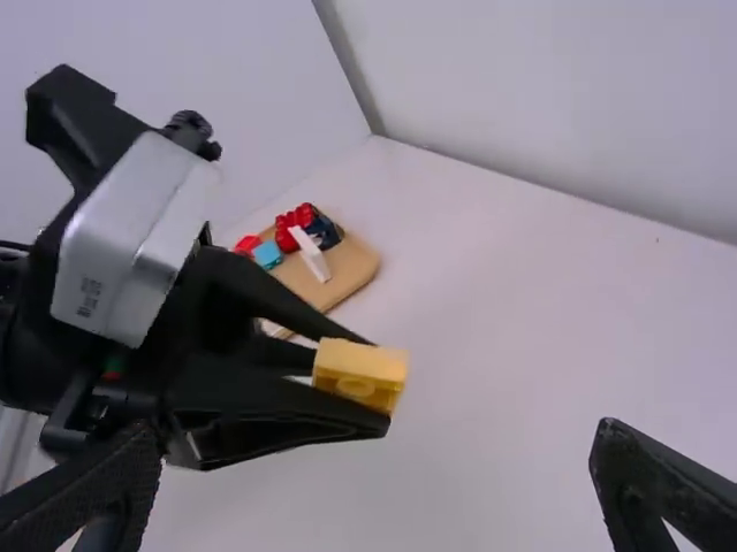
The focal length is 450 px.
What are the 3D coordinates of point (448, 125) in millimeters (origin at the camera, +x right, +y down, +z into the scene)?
(115, -227, 657)

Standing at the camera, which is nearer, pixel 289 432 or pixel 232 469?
pixel 289 432

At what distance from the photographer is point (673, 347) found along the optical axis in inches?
12.05

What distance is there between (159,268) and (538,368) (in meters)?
0.298

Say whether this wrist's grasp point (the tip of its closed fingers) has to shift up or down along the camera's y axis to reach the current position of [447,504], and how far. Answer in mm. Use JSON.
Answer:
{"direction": "down", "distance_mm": 110}

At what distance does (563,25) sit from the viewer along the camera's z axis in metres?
0.391

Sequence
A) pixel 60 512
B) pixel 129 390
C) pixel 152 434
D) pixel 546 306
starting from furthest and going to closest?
pixel 546 306
pixel 129 390
pixel 152 434
pixel 60 512

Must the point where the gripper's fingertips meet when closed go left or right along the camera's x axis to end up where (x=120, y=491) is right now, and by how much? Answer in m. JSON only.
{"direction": "left", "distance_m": 0.046}

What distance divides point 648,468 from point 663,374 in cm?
26.7

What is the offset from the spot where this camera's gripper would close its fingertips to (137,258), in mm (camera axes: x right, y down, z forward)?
(-56, -40, 11)

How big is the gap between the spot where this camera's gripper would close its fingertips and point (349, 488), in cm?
26.2

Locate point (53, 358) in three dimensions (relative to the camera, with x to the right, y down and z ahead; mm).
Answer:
(-107, 26, 152)

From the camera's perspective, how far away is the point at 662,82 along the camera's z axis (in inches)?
13.57

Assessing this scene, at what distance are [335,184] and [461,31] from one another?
12.63 inches

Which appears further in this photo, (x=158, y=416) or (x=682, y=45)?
(x=682, y=45)

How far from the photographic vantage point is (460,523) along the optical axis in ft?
0.913

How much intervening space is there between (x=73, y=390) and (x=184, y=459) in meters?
0.049

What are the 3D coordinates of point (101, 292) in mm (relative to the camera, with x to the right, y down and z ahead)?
(-71, 3, 118)

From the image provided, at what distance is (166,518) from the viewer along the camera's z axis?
0.378 m

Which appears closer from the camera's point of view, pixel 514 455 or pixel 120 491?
pixel 120 491

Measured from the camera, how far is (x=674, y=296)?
335 millimetres

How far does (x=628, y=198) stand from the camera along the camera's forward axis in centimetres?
44.3

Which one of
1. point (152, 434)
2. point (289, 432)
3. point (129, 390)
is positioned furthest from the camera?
point (289, 432)

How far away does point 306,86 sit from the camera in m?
0.775

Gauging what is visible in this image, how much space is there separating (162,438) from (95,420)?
2.4 centimetres

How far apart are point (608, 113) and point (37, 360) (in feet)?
1.481

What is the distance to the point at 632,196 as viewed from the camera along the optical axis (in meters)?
0.437
